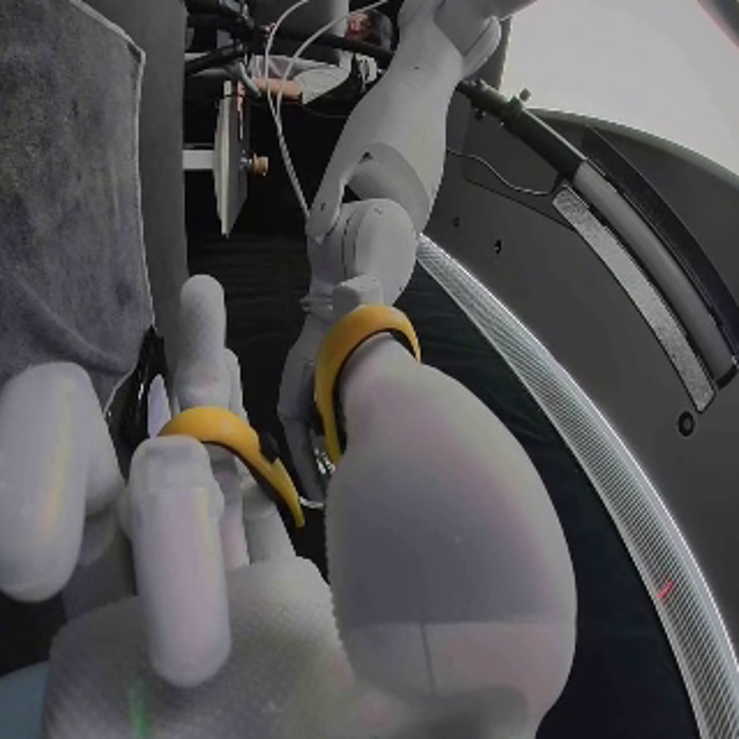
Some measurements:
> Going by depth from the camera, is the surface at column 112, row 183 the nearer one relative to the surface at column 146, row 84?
Yes
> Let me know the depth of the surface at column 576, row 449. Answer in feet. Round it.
5 feet
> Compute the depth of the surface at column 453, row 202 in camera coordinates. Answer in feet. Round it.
8 feet
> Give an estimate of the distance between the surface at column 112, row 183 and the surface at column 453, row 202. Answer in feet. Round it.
9 feet
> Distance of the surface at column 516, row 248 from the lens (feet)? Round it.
6 feet
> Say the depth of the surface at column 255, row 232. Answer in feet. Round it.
8 feet
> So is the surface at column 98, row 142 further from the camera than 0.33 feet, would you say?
Yes
